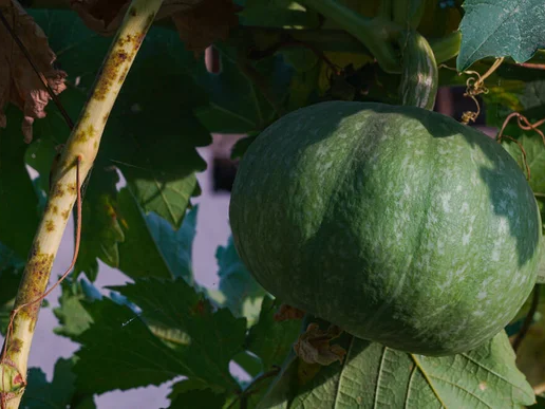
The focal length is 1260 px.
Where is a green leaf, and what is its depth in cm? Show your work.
Pixel: (151, 353)
Edges: (81, 347), (244, 334)
Size in pixels = sqrt((244 - 81)**2 + (347 - 334)**2) = 164 px
Physical size ~ 12.6 cm
Depth = focal length * physical size / size in pixels = 1260 * 12.6 / 164 = 96.8 cm
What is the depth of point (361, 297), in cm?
75.3
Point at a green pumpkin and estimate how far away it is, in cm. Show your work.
Pixel: (388, 224)
Edges: (238, 173), (536, 275)
Size in pixels = sqrt((536 - 238)**2 + (275 - 173)**2) = 315 px
Physical size ~ 19.0 cm
Depth = focal length * physical size / size in pixels = 1260 * 19.0 / 315 = 76.0 cm
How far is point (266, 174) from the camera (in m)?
0.777
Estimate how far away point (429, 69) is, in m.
0.826
